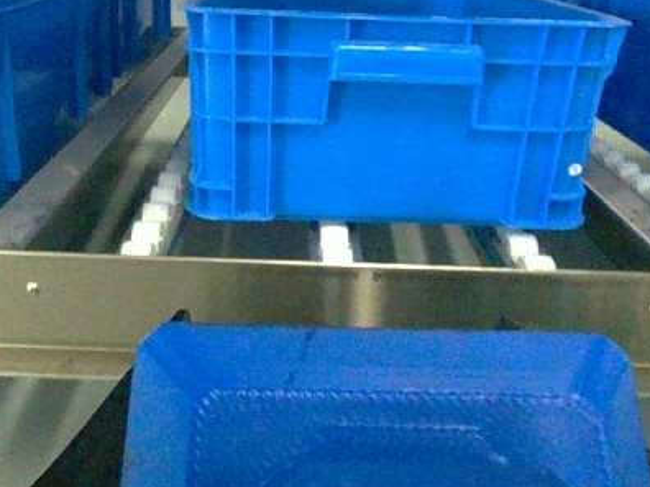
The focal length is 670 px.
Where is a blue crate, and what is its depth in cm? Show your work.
Pixel: (288, 448)
Edges: (127, 446), (644, 446)
Size in the image = 644 - 127 = 517 px
Physical size ≈ 5.0 cm
Distance = focal length * physical size / size in the image = 670 * 5.0 / 517 = 6.5 cm
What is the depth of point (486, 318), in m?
0.437
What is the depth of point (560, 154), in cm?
49.0
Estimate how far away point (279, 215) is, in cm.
51.1
